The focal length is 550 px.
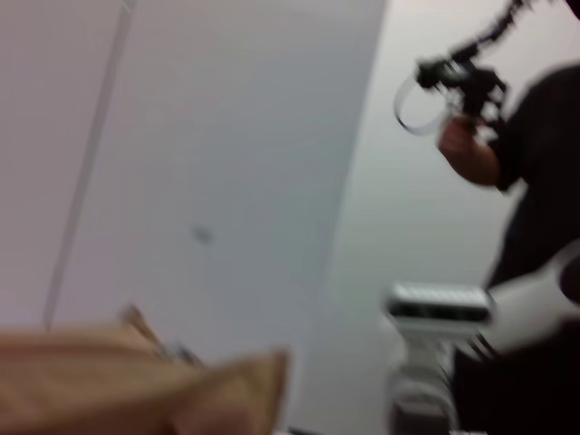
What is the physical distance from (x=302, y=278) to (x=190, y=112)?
0.311 meters

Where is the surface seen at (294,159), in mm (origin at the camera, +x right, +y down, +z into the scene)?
(16, -95, 860)

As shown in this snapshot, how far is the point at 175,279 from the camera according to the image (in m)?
0.857

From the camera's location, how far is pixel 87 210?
844 mm

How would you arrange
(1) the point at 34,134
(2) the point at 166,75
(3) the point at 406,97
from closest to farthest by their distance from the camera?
(1) the point at 34,134, (2) the point at 166,75, (3) the point at 406,97

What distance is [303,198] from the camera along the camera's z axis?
0.864 metres

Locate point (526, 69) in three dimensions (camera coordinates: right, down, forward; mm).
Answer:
(583, -363, 1343)

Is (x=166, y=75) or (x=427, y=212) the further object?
(x=427, y=212)

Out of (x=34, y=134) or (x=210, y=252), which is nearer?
(x=34, y=134)

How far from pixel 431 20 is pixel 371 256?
0.627m

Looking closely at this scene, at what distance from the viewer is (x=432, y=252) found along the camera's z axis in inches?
59.11

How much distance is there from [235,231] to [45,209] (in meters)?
0.271

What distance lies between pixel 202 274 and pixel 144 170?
18.3 cm

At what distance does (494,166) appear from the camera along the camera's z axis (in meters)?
0.915

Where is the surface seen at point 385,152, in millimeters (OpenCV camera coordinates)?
(277, -183, 1504)

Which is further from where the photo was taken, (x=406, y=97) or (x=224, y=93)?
(x=406, y=97)

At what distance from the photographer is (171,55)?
2.757ft

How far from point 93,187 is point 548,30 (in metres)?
1.129

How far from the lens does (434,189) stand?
1.511 m

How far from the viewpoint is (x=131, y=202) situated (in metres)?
0.851

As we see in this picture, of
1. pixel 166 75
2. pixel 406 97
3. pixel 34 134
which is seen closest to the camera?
pixel 34 134

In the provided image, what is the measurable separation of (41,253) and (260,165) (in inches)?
13.39

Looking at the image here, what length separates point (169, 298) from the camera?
2.810ft
